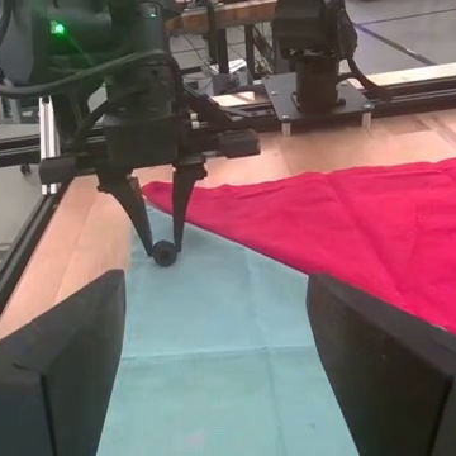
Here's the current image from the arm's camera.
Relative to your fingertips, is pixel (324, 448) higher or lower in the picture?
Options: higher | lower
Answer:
lower
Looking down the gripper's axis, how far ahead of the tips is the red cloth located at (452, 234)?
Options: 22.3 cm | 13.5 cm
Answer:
22.3 cm
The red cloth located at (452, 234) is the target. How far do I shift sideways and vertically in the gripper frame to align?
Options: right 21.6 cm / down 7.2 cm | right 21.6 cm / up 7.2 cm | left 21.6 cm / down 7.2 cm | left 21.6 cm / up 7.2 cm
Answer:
right 21.6 cm / down 7.2 cm
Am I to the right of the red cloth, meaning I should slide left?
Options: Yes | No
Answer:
No
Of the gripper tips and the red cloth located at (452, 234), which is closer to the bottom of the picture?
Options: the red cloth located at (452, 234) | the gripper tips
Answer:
the gripper tips
